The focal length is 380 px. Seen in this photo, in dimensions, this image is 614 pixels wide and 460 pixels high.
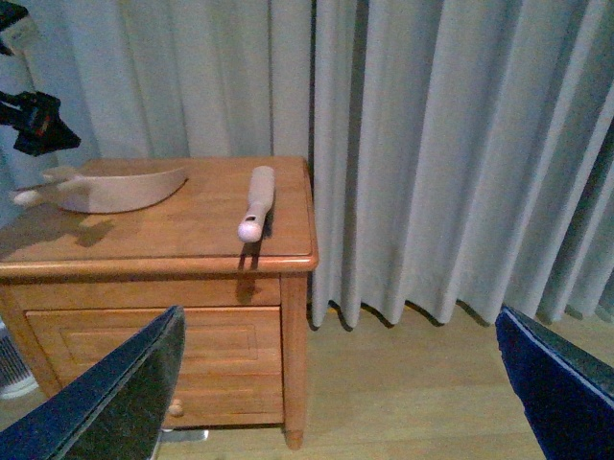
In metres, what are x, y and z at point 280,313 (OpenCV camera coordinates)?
(-0.039, 0.118, 0.569)

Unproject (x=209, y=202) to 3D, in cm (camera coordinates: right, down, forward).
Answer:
(-16.3, -5.4, 63.9)

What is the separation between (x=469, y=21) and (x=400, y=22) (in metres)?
0.135

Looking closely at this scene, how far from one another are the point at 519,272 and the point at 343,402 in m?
0.649

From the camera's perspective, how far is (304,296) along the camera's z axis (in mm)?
548

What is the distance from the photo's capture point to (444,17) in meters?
0.689

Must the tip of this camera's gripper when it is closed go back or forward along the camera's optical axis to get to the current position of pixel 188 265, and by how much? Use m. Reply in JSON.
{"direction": "forward", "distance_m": 0.394}

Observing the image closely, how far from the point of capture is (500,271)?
102.6 centimetres

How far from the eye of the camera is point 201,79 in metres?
0.742

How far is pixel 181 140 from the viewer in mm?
837

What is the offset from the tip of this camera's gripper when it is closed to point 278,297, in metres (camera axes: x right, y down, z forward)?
(-0.048, 0.067, 0.446)

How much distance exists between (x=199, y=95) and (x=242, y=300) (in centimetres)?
44.7

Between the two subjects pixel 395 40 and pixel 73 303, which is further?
pixel 395 40

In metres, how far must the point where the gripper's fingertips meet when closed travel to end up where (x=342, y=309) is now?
0.956

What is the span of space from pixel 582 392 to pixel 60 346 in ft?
2.211

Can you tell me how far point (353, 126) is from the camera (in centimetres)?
79.3

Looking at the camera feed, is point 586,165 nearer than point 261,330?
No

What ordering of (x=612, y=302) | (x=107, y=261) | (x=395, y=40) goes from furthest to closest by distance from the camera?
(x=612, y=302) → (x=395, y=40) → (x=107, y=261)

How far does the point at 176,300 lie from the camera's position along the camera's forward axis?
0.540 metres

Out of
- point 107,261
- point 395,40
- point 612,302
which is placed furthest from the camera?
point 612,302

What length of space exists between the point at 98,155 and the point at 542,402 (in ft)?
2.994

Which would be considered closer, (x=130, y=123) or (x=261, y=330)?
(x=261, y=330)

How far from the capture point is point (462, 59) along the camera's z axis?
30.13 inches

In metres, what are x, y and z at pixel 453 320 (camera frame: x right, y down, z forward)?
(0.423, 0.248, 1.100)

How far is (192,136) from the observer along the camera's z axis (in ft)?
2.631

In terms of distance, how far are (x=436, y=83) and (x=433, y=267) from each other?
0.511 meters

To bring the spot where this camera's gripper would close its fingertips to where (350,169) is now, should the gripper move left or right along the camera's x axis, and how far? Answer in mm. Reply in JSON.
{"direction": "right", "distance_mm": 88}
